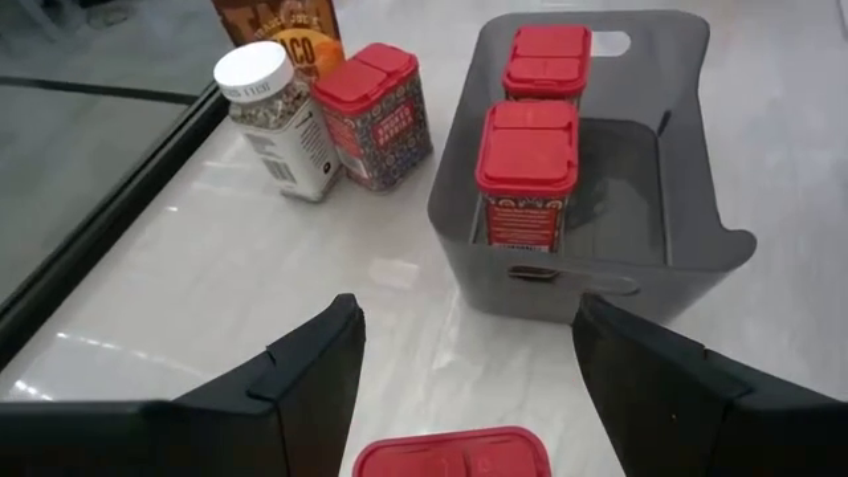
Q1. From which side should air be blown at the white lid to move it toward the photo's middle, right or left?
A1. left

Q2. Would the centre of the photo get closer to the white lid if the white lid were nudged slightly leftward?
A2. no

